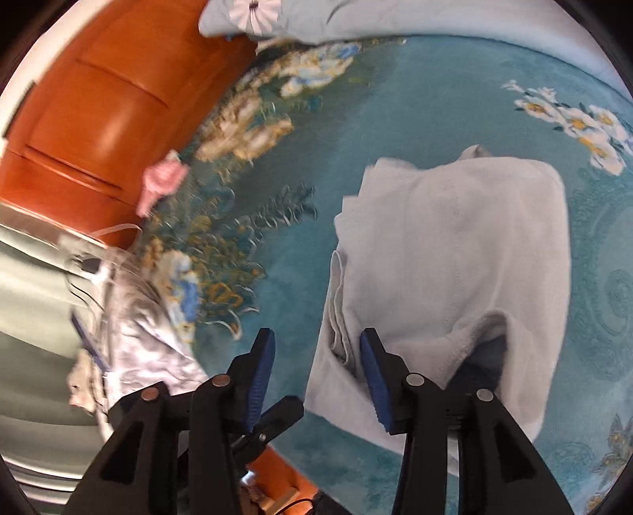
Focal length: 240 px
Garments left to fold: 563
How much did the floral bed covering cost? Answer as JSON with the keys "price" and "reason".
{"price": null, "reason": "I can't tell what it cost from a photo."}
What's the depth to the point at [199, 329]? Roughly is fine. Reply in plain English.
I'd estimate 0.32 meters.
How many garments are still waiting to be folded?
563 garments
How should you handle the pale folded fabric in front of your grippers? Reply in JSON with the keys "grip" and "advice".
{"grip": "gentle pinch", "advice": "Take hold of the folded layers together and lift slowly so they don't come undone."}
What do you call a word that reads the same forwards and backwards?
A word that reads the same in both directions is called a palindrome.
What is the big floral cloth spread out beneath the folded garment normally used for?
Covering a bed
